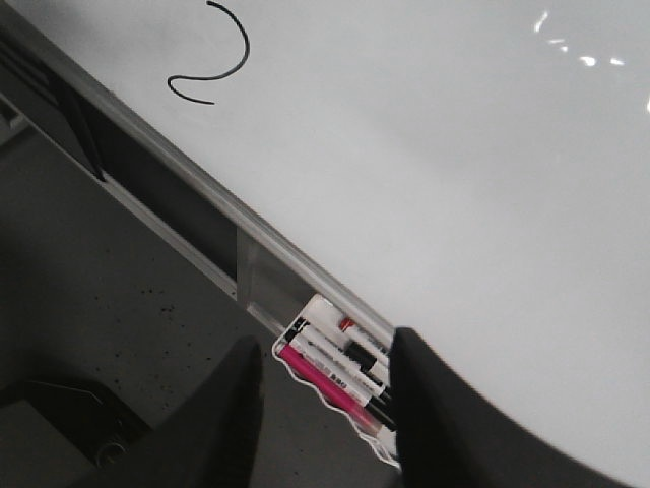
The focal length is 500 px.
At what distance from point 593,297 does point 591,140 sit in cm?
9.5

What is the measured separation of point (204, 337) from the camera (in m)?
1.203

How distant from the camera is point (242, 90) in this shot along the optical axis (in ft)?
1.188

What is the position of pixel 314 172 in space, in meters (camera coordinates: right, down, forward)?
(-0.011, -0.044, 0.359)

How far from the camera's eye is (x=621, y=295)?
0.968 ft

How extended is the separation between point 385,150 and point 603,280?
15.3 cm

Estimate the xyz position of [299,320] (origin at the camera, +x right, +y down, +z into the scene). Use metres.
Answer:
(-0.032, 0.091, 0.521)

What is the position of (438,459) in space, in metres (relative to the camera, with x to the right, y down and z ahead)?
(0.018, 0.036, 0.081)

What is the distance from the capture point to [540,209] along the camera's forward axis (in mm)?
297

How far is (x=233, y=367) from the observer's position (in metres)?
0.095

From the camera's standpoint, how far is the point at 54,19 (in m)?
0.416

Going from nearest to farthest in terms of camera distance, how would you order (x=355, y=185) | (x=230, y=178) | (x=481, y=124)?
(x=481, y=124) < (x=355, y=185) < (x=230, y=178)

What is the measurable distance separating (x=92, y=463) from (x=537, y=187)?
91.1cm

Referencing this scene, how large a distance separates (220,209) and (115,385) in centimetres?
89.9

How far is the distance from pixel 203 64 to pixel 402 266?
0.208 meters

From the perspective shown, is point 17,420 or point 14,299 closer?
point 17,420

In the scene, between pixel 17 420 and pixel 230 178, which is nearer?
pixel 230 178

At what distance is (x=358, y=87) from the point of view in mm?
322

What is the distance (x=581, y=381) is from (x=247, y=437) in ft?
0.987

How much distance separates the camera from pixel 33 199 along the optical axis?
1258 mm

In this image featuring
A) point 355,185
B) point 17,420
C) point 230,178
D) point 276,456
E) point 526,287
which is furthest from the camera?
point 276,456

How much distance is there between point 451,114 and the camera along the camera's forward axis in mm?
301
